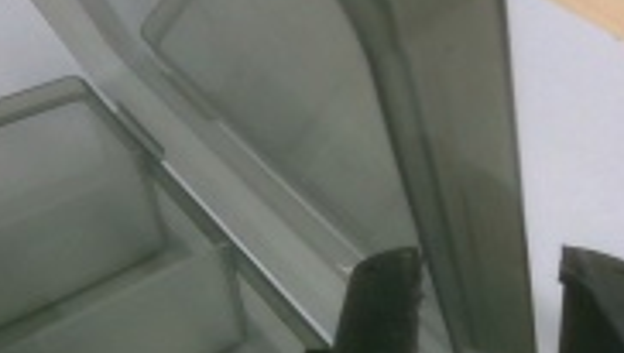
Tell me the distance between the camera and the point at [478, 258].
0.084 m.
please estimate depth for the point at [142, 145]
0.230 m.
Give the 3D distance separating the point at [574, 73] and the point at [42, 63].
0.232 m.
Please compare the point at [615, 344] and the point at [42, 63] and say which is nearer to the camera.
The point at [615, 344].
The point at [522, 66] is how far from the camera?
0.337 m.
